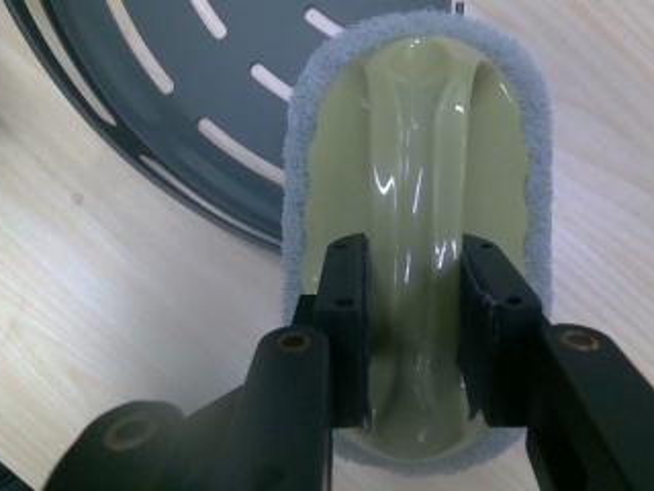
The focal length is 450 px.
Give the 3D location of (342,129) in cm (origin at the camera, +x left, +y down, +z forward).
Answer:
(-0.4, -2.7, 10.4)

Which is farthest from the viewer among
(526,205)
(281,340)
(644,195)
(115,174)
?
(115,174)

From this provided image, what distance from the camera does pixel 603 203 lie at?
0.225 m

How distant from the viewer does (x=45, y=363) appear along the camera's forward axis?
0.269m

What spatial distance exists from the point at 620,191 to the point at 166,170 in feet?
0.802

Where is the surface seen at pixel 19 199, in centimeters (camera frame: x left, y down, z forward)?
(17.0, -2.6, 26.2)

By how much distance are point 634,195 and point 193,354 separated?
10.17 inches

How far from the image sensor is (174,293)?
25.7 cm

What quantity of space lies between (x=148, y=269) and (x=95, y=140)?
76 mm

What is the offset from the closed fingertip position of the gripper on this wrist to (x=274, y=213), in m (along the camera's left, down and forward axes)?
(0.047, -0.024, 0.132)

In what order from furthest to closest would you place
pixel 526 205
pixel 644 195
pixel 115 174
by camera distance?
pixel 115 174 > pixel 644 195 > pixel 526 205

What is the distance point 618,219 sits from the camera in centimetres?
22.5

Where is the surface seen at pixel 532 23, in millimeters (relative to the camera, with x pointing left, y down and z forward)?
(-107, -115, 220)

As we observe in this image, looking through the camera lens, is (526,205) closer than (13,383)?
Yes

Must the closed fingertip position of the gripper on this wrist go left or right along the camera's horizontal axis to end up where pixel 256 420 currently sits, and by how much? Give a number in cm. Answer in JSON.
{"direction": "left", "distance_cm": 2.8}

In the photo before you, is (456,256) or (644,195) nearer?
(456,256)

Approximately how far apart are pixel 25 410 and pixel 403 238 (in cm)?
28.1

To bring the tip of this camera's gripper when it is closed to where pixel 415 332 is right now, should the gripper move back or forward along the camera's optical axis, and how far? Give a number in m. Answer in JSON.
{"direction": "back", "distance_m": 0.023}

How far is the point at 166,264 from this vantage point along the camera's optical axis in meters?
0.256

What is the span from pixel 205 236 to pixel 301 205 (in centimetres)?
15.0

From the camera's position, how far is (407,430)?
9.0 cm

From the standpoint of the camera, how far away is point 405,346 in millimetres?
89

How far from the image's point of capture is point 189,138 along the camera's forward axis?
0.245 m

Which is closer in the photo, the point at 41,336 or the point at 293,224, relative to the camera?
the point at 293,224

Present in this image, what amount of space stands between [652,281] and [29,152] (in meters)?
0.349

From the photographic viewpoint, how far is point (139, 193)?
0.254m

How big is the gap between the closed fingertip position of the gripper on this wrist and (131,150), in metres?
0.165
